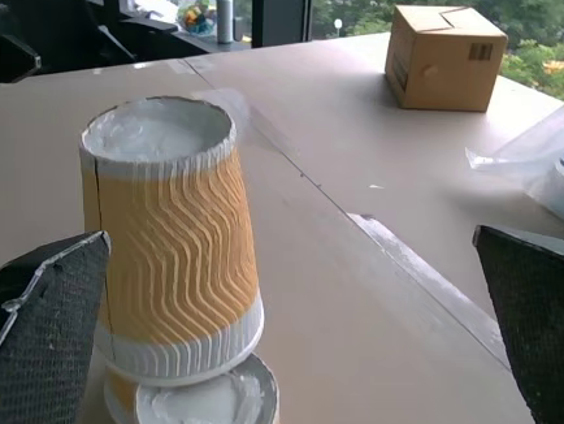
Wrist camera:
Query: Which of the spot at pixel 410,341 or the spot at pixel 155,211 is the shorter distance from the camera? Use a full sentence.
Result: The spot at pixel 410,341 and the spot at pixel 155,211 differ in depth, and the closer of them is the spot at pixel 155,211.
Query: does the spot at pixel 137,323 sit closer to the lens than the spot at pixel 448,70 does
Result: Yes.
Query: How far from the camera would you say the spot at pixel 31,380 is in millimeters? A rough figure will do. Use a full sentence.
Result: The picture puts the spot at pixel 31,380 at a depth of 66 mm.
Query: Tell me how far into the scene the spot at pixel 385,167 sits, measured from the camera. (Unit: millimeters) A rough figure will do. Use a full sentence.
Result: The spot at pixel 385,167 lies at roughly 486 mm from the camera.
Query: Tell me how far into the scene the spot at pixel 148,349 sits, measured from the camera. (Unit: millimeters) A rough figure will do. Use a full sentence.
Result: From the viewpoint of this photo, the spot at pixel 148,349 is 187 mm away.
Query: The spot at pixel 448,70 is how far from the spot at pixel 155,211 in millimeters? A rough figure will do. Use a full sentence.
Result: The distance of the spot at pixel 155,211 from the spot at pixel 448,70 is about 479 mm.
